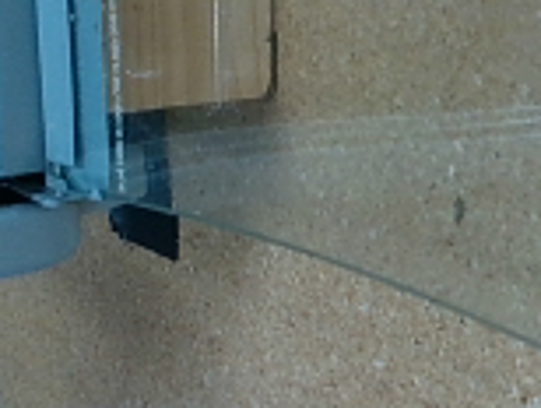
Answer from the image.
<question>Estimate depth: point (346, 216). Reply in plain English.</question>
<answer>Roughly 30.7 centimeters.</answer>
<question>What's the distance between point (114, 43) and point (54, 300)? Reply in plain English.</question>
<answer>The distance is about 25.2 centimeters.</answer>
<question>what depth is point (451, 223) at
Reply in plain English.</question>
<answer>The depth is 27.1 centimeters.</answer>
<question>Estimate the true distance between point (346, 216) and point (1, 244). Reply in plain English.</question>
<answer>Around 9.2 centimeters.</answer>
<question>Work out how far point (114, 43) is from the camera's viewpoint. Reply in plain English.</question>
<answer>Close to 27.3 centimeters.</answer>
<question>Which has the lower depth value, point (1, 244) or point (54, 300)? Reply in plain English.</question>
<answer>Point (1, 244), I think.</answer>
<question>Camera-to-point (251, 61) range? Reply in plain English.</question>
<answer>Point (251, 61) sits about 31.9 centimeters away.</answer>
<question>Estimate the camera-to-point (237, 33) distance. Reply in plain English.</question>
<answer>About 31.5 centimeters.</answer>
